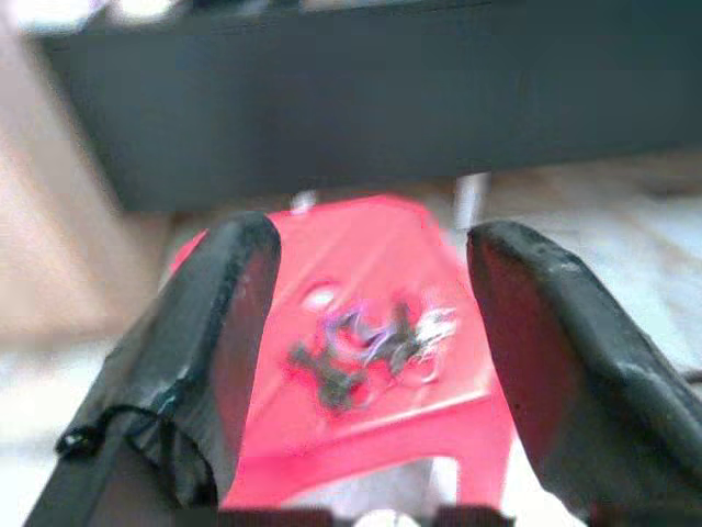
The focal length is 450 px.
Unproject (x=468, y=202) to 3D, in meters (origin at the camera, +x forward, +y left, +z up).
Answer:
(0.888, -0.245, 0.108)

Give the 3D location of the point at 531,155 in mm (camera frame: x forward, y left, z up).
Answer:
(823, -346, 189)

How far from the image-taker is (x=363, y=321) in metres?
0.32

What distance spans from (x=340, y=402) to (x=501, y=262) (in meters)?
0.22

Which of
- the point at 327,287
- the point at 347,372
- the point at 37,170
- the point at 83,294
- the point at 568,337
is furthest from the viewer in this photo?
the point at 83,294

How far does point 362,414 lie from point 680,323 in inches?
32.06

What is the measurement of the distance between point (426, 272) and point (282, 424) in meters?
0.17

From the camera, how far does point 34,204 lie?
2.000 feet

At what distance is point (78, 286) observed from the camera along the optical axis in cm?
71.9

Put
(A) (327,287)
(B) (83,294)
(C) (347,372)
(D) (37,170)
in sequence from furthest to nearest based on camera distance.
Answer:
(B) (83,294), (D) (37,170), (A) (327,287), (C) (347,372)

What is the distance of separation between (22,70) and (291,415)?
57.5 centimetres

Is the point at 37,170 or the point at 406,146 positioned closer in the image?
the point at 37,170

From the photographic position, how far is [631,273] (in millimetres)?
892

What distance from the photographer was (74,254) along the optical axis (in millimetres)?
675

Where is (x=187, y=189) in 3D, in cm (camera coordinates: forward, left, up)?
(81.2, 29.6, 12.3)

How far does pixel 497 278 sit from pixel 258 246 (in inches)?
1.80

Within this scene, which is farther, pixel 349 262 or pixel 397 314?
pixel 349 262

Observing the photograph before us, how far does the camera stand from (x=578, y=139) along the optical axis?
2.658ft

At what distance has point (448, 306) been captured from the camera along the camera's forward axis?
33.0 centimetres

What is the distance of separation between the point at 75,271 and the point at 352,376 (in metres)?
0.60

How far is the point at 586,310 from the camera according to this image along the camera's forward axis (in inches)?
2.44

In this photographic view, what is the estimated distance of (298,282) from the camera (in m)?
0.36

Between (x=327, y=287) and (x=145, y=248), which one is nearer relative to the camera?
(x=327, y=287)
